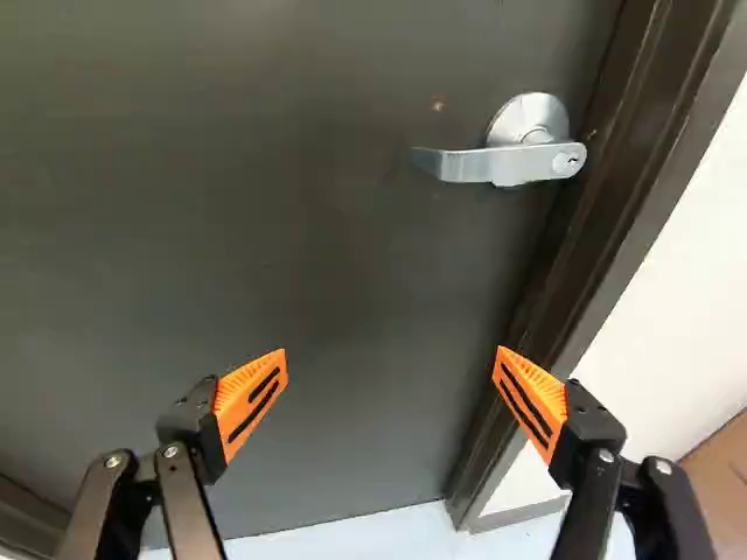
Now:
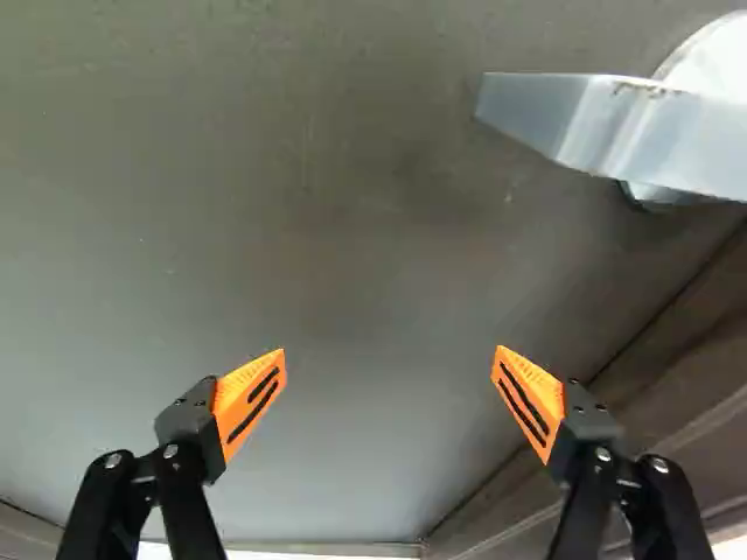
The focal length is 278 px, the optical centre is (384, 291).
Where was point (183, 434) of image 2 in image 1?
on the gripper
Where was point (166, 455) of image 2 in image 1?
on the gripper
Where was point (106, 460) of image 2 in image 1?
on the gripper
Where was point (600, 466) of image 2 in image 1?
on the gripper
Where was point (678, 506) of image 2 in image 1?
on the gripper
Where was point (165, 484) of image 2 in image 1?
on the gripper
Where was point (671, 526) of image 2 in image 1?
on the gripper
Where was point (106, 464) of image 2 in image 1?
on the gripper
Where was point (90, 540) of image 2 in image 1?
on the gripper
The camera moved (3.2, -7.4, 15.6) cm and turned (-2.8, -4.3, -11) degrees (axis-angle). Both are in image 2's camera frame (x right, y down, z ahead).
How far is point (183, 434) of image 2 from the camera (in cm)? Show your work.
Same point in image 1: it moves with the camera, so can't triangulate
Estimated depth ≈ 10.4 cm
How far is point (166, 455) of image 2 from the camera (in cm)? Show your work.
Same point in image 1: it moves with the camera, so can't triangulate
Estimated depth ≈ 9.9 cm
